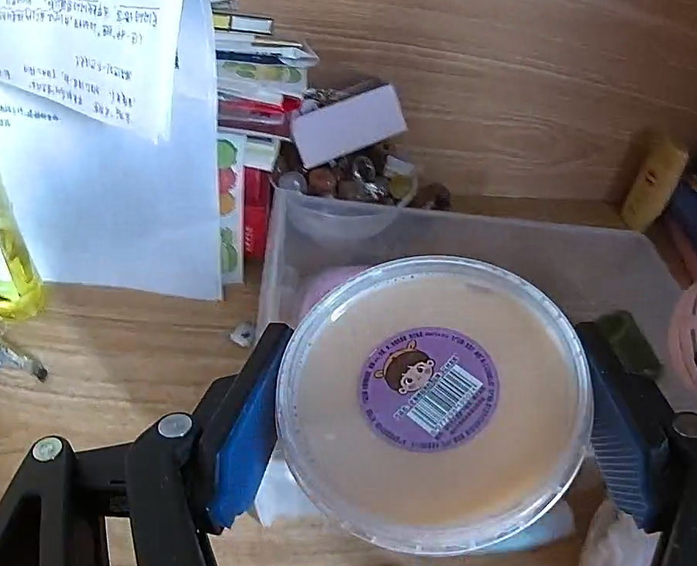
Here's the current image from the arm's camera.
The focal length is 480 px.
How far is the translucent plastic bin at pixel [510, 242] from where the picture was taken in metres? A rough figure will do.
0.29 m
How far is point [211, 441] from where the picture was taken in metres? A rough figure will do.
0.08 m
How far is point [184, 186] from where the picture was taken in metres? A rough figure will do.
0.24 m
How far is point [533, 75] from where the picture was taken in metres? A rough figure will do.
0.35 m
